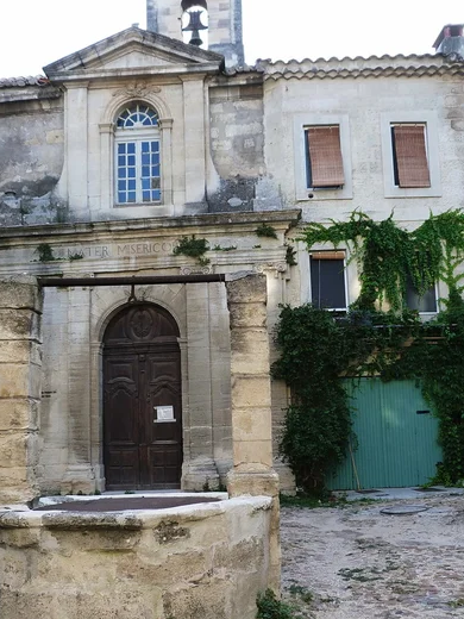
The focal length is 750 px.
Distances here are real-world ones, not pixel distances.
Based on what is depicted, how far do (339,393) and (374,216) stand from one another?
340 centimetres

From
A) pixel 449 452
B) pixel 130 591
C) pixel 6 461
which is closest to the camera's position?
pixel 130 591

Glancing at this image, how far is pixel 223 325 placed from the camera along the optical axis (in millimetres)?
13380

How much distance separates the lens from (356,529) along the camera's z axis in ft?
32.9

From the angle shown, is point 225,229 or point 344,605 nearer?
point 344,605

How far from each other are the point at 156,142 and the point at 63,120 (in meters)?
1.85

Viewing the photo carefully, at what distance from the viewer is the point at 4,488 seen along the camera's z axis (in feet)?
20.9

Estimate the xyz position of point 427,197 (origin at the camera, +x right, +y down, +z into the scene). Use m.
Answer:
(3.68, -2.11, 14.12)

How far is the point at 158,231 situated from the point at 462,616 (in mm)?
9072

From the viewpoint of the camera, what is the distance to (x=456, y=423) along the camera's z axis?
13.3 meters

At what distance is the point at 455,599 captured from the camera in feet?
21.7

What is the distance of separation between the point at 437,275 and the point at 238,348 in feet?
26.5

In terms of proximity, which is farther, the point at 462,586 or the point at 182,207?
the point at 182,207

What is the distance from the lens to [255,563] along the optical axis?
5980 millimetres

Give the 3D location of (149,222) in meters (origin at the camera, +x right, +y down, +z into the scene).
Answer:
(-1.50, -1.58, 13.52)

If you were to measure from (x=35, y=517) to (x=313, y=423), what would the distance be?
788 centimetres

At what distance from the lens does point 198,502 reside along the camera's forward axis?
6.18 metres

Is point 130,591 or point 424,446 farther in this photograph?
point 424,446

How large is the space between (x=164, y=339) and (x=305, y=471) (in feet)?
11.4

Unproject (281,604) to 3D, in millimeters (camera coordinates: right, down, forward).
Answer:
(411, 2451, 6196)

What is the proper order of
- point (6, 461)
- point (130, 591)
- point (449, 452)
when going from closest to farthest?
point (130, 591) → point (6, 461) → point (449, 452)

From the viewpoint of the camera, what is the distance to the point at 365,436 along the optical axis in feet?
44.3

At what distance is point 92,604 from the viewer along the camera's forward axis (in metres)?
5.33
